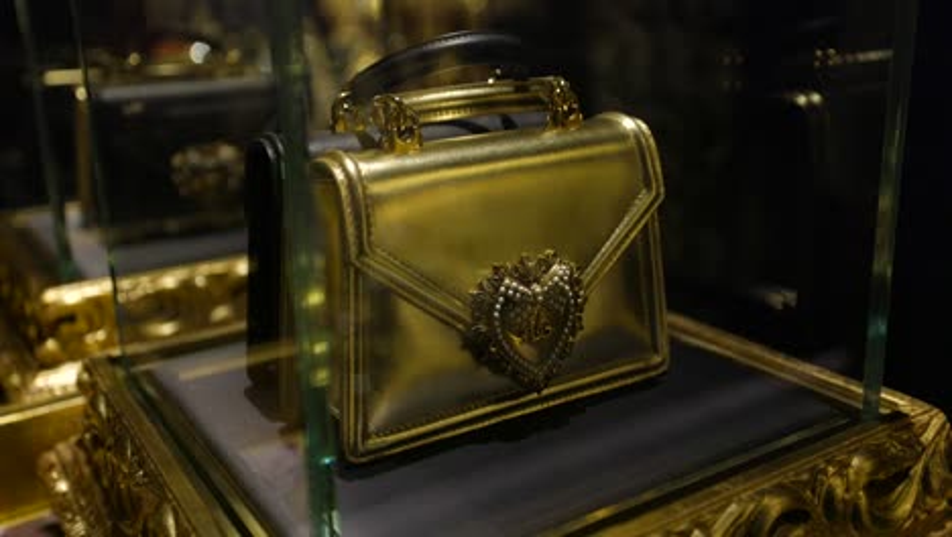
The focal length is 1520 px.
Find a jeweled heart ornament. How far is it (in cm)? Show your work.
Location: (527, 318)
Endpoints: (507, 375), (552, 251)
Span in the image = √((552 − 507)² + (375 − 251)²) = 132 px
Actual span ≈ 7.2 cm
Distance from the camera = focal length × actual span / span in the image = 1520 × 7.2 / 132 = 82.9 cm
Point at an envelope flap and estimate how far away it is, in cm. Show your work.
Location: (495, 204)
Endpoints: (344, 232), (658, 175)
Span in the image = √((658 − 344)² + (232 − 175)²) = 319 px
Actual span ≈ 17.1 cm
Distance from the camera = focal length × actual span / span in the image = 1520 × 17.1 / 319 = 81.5 cm
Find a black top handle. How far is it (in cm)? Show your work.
Location: (442, 60)
Endpoints: (350, 80), (521, 45)
Span in the image = √((521 − 350)² + (80 − 45)²) = 175 px
Actual span ≈ 9.5 cm
Distance from the camera = focal length × actual span / span in the image = 1520 × 9.5 / 175 = 82.5 cm
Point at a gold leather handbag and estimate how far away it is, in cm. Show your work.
Location: (487, 261)
Endpoints: (336, 407), (633, 118)
Span in the image = √((633 − 336)² + (407 − 118)²) = 414 px
Actual span ≈ 22.3 cm
Distance from the camera = focal length × actual span / span in the image = 1520 × 22.3 / 414 = 81.9 cm
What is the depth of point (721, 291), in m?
0.98
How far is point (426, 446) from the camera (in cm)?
82.4
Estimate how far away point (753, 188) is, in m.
0.95
